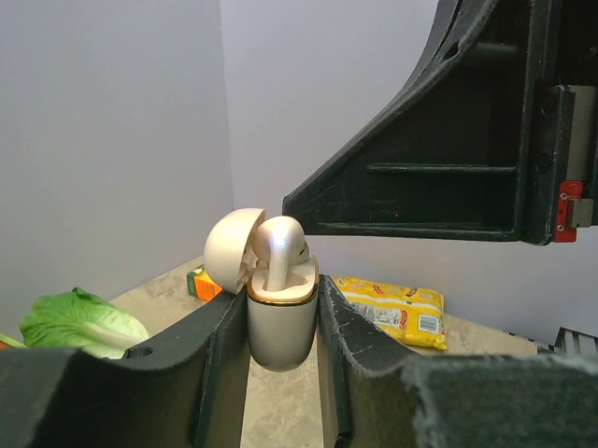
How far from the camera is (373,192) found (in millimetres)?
130

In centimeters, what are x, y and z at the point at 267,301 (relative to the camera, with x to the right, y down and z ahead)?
(-1.1, 2.2, 10.8)

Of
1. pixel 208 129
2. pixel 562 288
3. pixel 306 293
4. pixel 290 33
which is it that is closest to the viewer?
pixel 306 293

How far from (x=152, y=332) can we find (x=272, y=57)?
573 millimetres

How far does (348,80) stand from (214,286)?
45.2cm

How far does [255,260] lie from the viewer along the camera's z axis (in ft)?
0.402

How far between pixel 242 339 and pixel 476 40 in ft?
0.386

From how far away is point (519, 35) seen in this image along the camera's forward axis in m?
0.114

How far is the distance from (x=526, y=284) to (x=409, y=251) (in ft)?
0.674

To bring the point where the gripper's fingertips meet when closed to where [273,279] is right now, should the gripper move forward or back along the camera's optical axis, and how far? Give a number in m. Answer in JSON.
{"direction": "back", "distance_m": 0.035}

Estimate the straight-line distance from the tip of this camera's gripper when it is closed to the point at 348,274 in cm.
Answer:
67.7

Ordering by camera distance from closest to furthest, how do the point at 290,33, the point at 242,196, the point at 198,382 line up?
the point at 198,382 → the point at 290,33 → the point at 242,196

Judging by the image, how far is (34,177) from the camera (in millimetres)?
543

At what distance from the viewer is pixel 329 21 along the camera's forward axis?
65.6cm

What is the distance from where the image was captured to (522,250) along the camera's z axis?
0.607 meters

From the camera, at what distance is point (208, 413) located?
68 mm

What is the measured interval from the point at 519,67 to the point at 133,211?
2.317 ft

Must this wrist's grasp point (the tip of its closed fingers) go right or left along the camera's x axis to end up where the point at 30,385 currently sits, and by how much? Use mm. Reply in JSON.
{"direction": "left", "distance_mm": 16}

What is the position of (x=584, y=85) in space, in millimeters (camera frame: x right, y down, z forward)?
(89, -45, 115)

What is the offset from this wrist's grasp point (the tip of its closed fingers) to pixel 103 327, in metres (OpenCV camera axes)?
(-0.265, 0.111, 0.341)

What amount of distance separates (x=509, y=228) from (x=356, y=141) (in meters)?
0.060

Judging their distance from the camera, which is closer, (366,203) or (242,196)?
(366,203)

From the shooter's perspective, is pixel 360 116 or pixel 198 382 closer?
pixel 198 382

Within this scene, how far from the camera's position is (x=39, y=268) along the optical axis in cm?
57.7

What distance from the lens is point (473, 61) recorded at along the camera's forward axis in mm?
117

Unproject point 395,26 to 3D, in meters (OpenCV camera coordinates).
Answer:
(0.150, -0.333, 0.599)

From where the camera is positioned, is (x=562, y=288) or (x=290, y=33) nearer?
(x=562, y=288)
